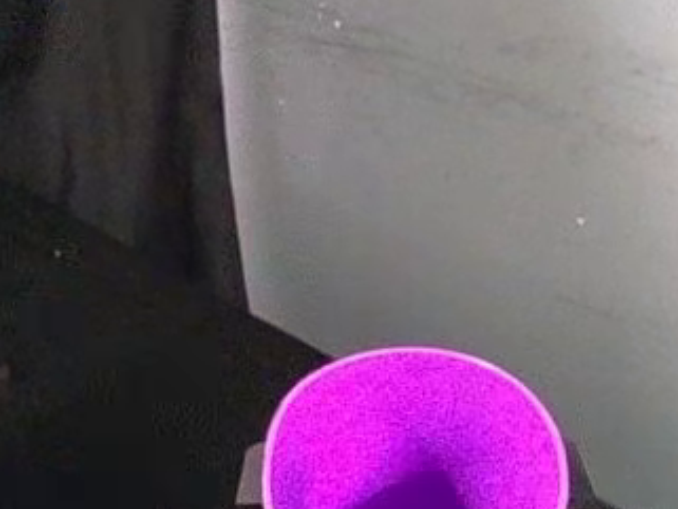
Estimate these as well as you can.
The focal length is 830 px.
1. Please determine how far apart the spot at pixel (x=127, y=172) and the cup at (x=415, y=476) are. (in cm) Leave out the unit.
91.3
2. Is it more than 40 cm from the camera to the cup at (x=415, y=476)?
No
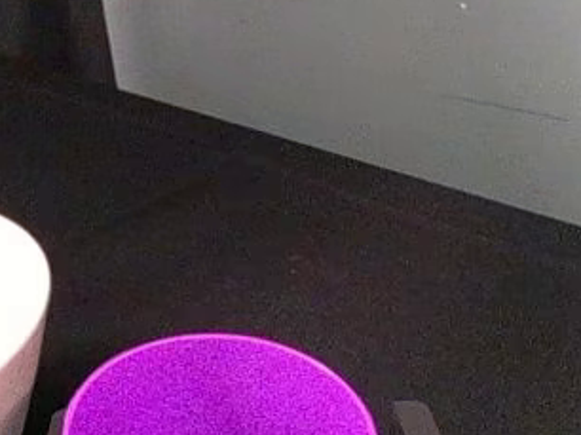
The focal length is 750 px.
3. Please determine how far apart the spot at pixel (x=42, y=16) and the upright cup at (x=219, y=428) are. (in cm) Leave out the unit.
82.1
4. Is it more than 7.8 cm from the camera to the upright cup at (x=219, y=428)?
Yes
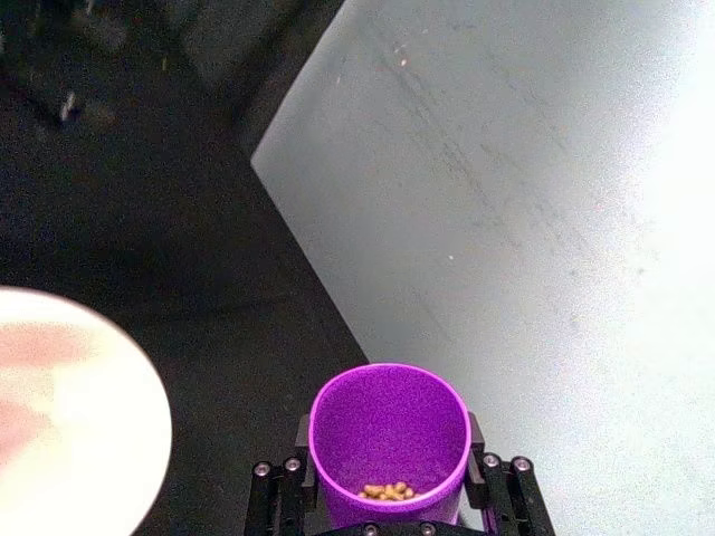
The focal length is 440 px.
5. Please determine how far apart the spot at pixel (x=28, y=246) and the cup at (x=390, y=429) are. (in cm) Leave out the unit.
30.0
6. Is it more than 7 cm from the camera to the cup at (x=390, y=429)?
Yes
